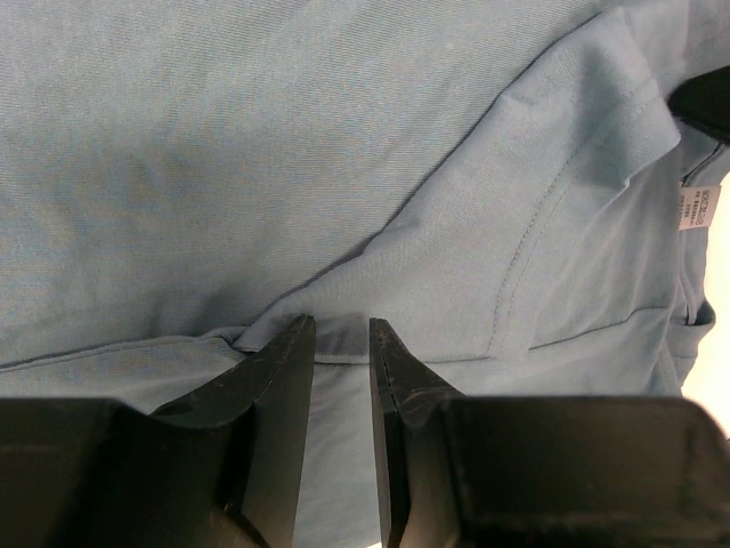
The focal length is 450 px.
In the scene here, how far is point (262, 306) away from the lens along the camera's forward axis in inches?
5.93

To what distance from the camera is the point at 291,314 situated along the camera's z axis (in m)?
0.15

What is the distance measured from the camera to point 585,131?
0.17m

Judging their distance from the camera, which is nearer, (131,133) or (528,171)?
(131,133)

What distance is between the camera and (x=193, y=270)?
13.7 cm

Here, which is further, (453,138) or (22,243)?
(453,138)

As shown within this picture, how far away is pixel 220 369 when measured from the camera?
0.476 feet

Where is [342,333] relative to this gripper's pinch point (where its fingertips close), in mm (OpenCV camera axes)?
(0, 3, 13)

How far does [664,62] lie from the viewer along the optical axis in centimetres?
18.3

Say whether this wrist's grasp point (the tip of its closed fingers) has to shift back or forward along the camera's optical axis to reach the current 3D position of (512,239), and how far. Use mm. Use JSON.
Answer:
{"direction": "forward", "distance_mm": 36}

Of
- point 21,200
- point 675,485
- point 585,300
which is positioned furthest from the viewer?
point 585,300

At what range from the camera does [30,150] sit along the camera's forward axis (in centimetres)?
11.0

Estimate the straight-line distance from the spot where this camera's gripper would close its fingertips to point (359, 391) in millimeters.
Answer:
38

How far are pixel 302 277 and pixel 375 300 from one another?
29 millimetres

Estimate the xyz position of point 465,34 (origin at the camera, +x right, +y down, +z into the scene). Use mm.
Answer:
(37, -83, 151)

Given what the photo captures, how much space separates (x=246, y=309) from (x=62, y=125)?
7.2 centimetres

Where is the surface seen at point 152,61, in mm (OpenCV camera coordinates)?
(-53, -56, 115)

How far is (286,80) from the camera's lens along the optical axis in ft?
0.43

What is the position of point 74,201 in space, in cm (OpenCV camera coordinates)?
(-7.5, -2.0, 11.7)

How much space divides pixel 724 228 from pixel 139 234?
12.42 inches

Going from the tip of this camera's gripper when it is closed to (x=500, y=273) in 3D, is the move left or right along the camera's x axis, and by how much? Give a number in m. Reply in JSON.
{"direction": "right", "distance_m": 0.066}

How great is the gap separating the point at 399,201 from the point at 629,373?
0.18m

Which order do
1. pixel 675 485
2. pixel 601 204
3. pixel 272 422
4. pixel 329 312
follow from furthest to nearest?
pixel 601 204 → pixel 329 312 → pixel 272 422 → pixel 675 485

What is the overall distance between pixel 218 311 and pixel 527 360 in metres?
0.14

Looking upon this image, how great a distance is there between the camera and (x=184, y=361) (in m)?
0.14

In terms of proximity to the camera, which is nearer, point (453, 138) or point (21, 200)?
point (21, 200)

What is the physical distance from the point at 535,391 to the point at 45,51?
0.750 feet
